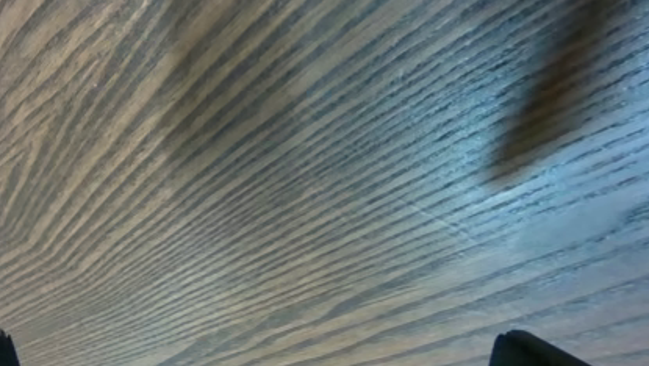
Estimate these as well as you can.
Camera-to-point (158, 147) range? -> 12.9 centimeters
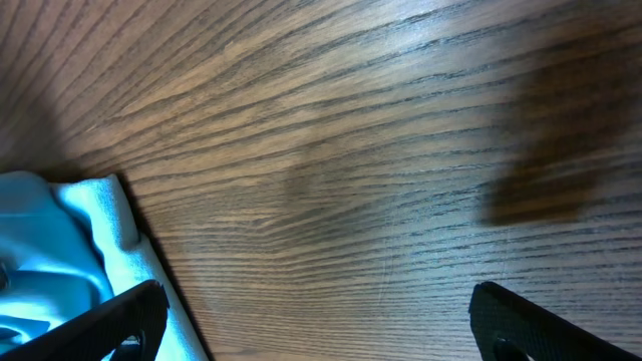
Camera-to-point (308, 144) range? -> 12.7 centimeters
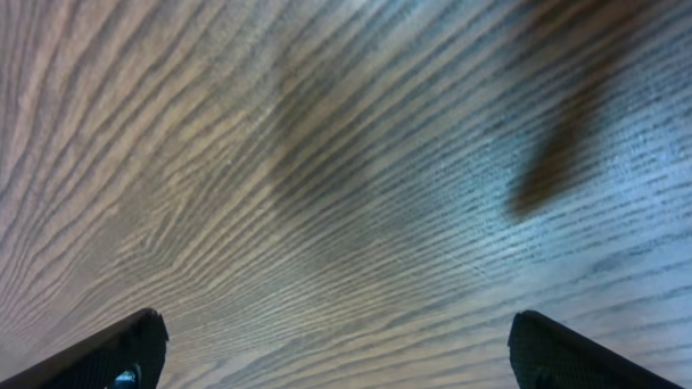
Camera-to-point (207, 263) range? -> 17.6 centimeters
